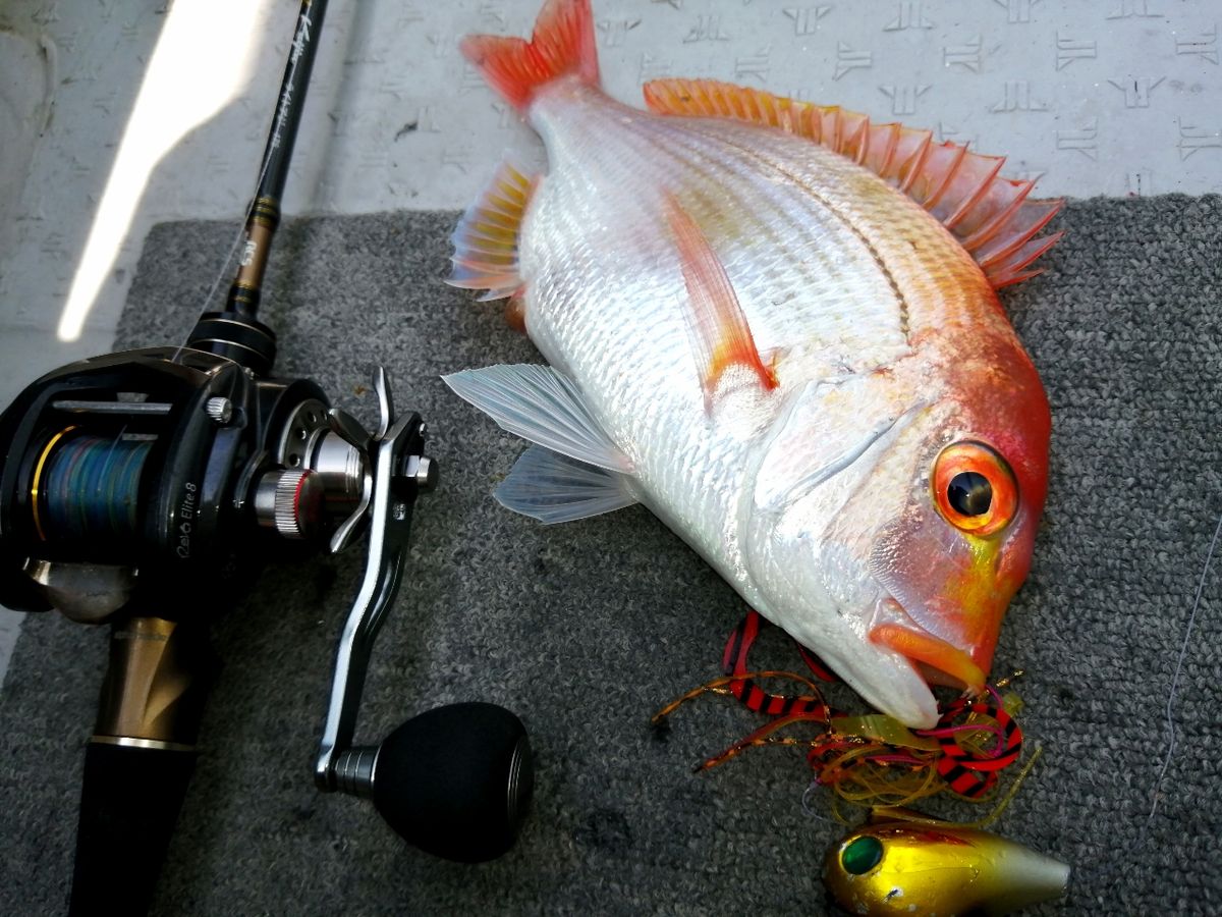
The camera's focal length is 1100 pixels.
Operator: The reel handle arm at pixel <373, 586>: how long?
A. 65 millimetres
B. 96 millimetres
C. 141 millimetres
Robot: B. 96 millimetres
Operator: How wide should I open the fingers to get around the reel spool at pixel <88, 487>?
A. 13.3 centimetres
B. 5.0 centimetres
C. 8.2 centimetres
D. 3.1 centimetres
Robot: D. 3.1 centimetres
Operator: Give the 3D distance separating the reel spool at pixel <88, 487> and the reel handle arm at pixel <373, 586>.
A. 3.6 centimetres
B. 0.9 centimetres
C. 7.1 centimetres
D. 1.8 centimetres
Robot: C. 7.1 centimetres
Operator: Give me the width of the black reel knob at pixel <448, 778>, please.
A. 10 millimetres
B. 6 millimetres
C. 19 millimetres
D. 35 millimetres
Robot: D. 35 millimetres
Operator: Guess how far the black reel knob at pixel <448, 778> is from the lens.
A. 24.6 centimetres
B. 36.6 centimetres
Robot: A. 24.6 centimetres
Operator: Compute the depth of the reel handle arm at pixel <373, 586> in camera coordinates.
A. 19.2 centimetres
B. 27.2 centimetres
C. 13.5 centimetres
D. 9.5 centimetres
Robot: B. 27.2 centimetres
